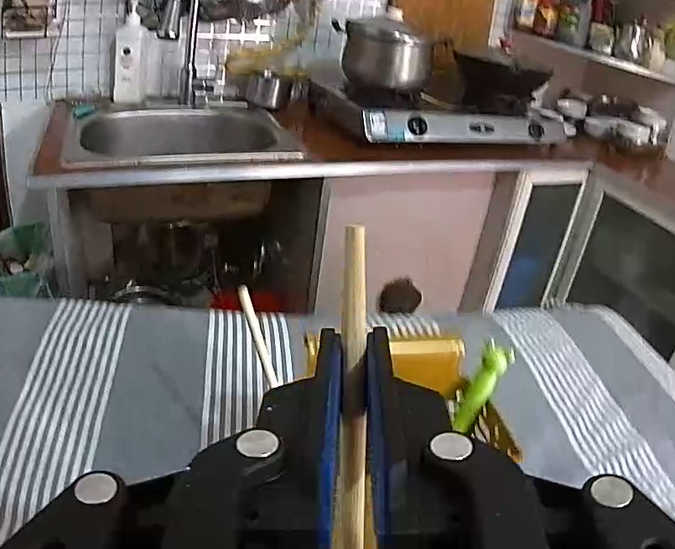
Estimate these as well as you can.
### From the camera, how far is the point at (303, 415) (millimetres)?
92

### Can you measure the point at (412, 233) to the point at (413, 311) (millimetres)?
268

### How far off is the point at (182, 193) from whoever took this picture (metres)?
1.056

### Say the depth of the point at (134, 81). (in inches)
49.6

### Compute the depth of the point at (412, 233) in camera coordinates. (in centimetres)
135.3

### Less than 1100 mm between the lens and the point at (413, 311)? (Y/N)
N

